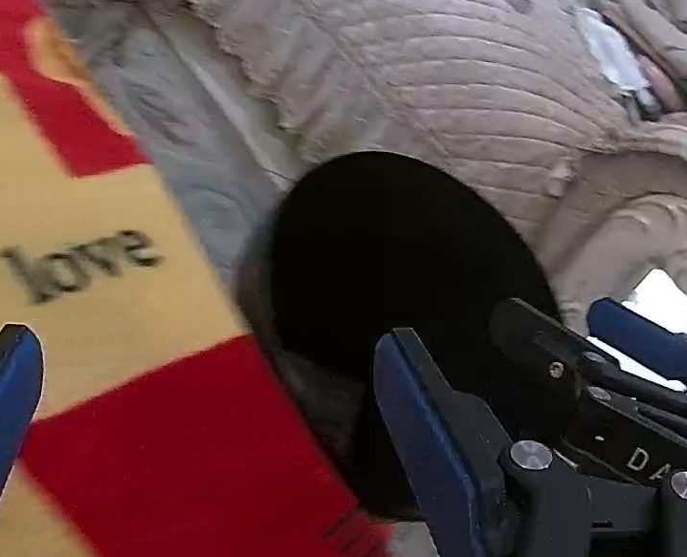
Query: What's the range from the camera to point x=288, y=500?
a: 28.4 in
b: 14.7 in
c: 3.9 in
d: 7.6 in
Result: d
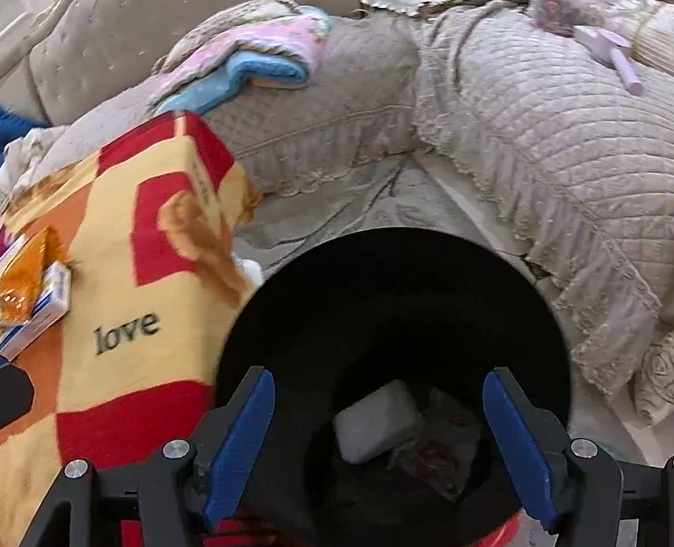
Query: What's the range from the camera to point x=238, y=157?
a: 13.5 in
b: 22.7 in
c: 38.4 in
d: 8.0 in
Result: c
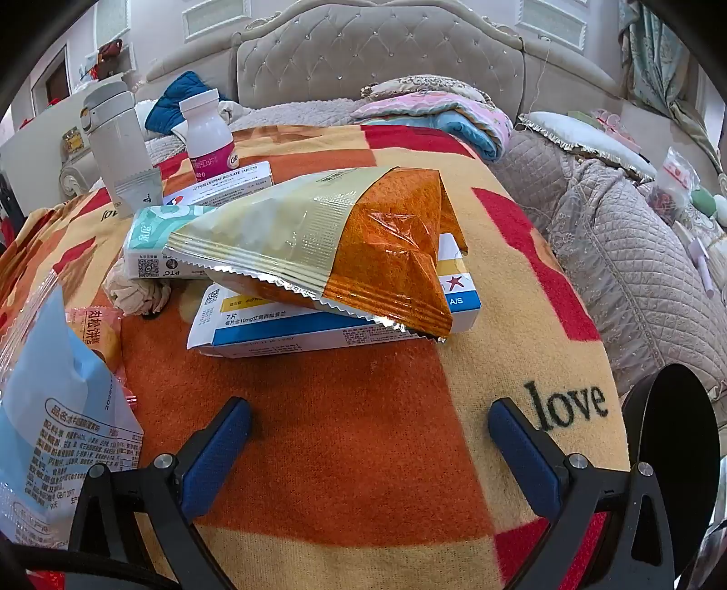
Query: What's the range from the camera to point x=387, y=457?
a: 26.5 in
b: 7.0 in
c: 13.6 in
d: 3.6 in
Result: d
